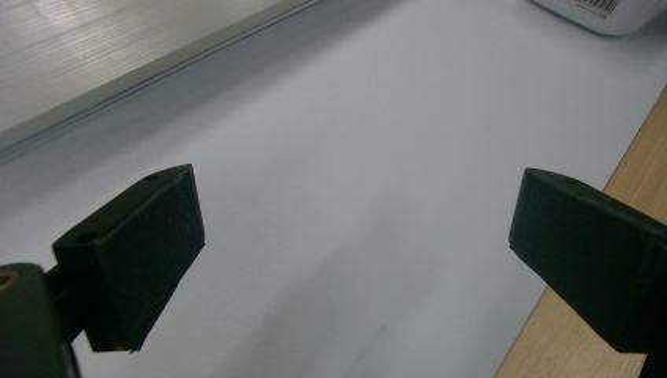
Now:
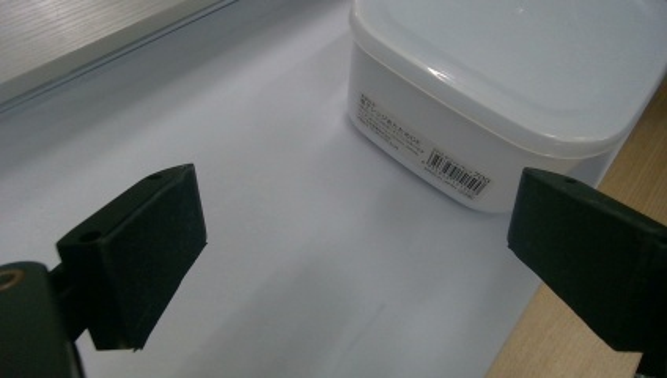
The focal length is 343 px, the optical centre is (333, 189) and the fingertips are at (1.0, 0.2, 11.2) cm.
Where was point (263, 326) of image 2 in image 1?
[273, 344]
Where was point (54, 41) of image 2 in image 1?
[81, 78]
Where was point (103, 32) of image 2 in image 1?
[125, 68]
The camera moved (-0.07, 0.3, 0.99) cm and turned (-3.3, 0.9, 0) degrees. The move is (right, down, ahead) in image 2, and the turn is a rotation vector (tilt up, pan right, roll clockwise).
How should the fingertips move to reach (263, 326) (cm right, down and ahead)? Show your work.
Same point in image 1: (273, 344)
Lens distortion: small
With the camera's turn undone = (273, 344) rotated by (3.3, -0.9, 0) degrees = (269, 321)
Disparity in x = 269 − 263 = 6 px, too small to triangulate
Depth by eye ≈ 13.3 cm
Right of the camera = (x − centre x) × depth ÷ focal length = (263 − 333) × 13.3 ÷ 343 = -2.7 cm
Down from the camera = (y − centre y) × depth ÷ focal length = (326 − 189) × 13.3 ÷ 343 = 5.3 cm
From the fingertips = (right, down, depth) − fingertips = (-2.7, 5.3, 13.3) − (1.0, 0.2, 11.2) = (-3.7, 5.1, 2.1) cm
If I closed now, would that point be between the fingertips? no
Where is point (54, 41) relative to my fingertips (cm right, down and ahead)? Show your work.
Same point in image 1: (81, 78)
Lens distortion: small
With the camera's turn undone = (81, 78) rotated by (3.3, -0.9, 0) degrees = (67, 54)
Disparity in x = 67 − 54 = 13 px
Pixels from centre = 67 − 333 = -266 px
Depth = (focal length × move right − pixels from centre × move ahead) ÷ disparity = (343 × (-0.07) − (-266) × 0.99) ÷ 13 = (-24.01 − (-263.34)) ÷ 13 = 239.33 ÷ 13 = 18.4 cm
Right of the camera ≈ -15.2 cm
Down from the camera ≈ -8.0 cm
From the fingertips = (right, down, depth) − fingertips = (-15.2, -8.0, 18.4) − (1.0, 0.2, 11.2) = (-16.2, -8.2, 7.2) cm
If I closed now, would that point be between the fingertips? no
